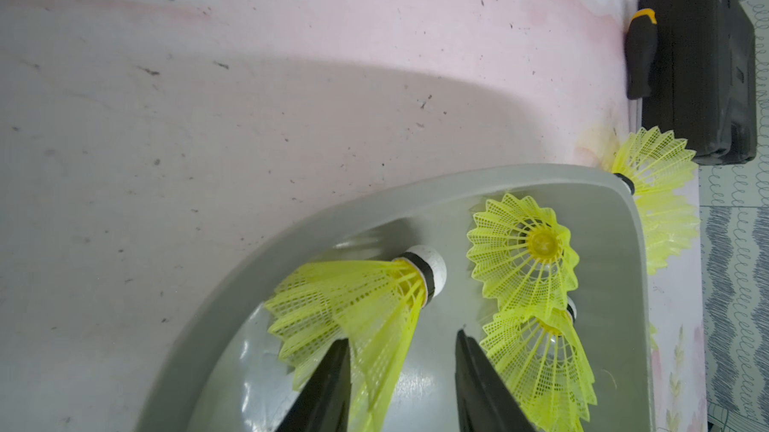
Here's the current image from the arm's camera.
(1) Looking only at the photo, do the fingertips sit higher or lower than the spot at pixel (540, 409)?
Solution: higher
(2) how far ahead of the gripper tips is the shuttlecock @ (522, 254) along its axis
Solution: about 78 millimetres
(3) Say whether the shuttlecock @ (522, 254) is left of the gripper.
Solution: no
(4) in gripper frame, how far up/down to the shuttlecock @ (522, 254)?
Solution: 22 millimetres down
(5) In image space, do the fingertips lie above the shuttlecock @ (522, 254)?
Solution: no
